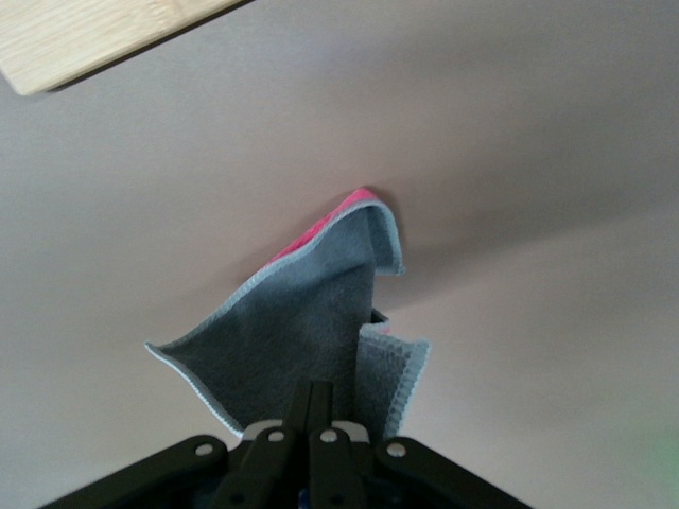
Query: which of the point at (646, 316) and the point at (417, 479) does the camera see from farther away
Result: point at (646, 316)
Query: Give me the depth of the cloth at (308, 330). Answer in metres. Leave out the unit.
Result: 0.217
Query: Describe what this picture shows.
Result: A black gripper is at a crumpled blue-grey cloth with a pink underside over a plain greyish surface, with the corner of a light wooden board at the top left.
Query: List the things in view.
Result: cloth, light wooden board, black gripper
